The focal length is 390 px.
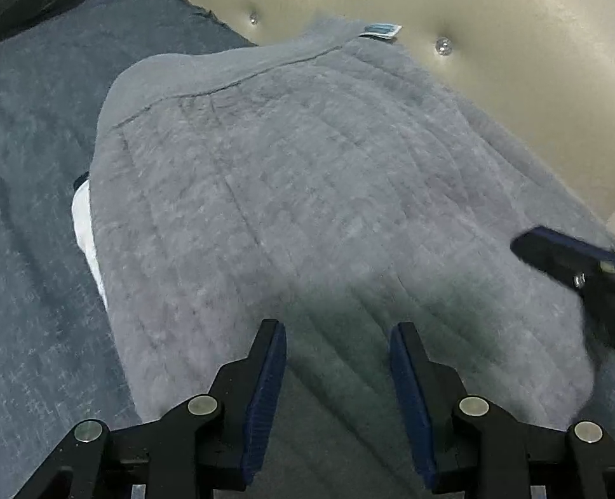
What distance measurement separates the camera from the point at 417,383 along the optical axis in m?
0.085

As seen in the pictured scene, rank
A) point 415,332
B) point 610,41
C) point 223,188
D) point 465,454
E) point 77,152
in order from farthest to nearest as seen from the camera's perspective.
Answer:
point 77,152 → point 610,41 → point 223,188 → point 415,332 → point 465,454

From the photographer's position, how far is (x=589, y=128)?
28.2cm

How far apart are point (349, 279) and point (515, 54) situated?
314mm

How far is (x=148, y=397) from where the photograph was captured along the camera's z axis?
4.32 inches

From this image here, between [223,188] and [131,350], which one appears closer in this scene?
[131,350]

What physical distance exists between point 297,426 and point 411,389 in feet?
0.124

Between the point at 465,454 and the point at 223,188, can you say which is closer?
the point at 465,454

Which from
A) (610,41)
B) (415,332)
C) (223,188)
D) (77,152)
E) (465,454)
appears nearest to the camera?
(465,454)

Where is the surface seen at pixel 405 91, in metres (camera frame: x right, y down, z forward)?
(0.045, -0.073, 0.167)

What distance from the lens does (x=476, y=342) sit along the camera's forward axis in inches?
4.54

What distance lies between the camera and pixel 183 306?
0.402 feet

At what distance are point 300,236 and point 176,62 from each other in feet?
0.400

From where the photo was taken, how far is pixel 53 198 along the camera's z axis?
14.13 inches

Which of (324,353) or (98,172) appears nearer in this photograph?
(324,353)

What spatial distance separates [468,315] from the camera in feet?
0.393

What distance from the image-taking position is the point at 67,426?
246 millimetres

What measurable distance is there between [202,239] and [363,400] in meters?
0.075

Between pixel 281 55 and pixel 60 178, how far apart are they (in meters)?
0.327

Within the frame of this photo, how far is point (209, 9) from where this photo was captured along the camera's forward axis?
0.557 meters

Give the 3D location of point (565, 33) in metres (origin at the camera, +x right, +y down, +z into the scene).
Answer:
(0.226, -0.190, 0.251)

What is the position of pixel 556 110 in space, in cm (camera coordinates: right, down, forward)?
(23.4, -13.0, 29.8)
